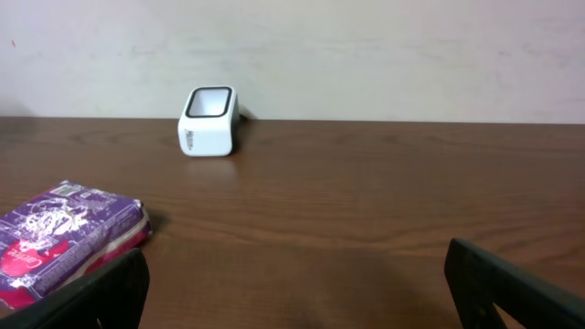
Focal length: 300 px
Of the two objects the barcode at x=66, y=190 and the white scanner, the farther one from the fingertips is the white scanner.
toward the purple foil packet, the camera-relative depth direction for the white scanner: closer
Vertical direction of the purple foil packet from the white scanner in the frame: down
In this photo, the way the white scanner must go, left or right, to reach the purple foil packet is left.
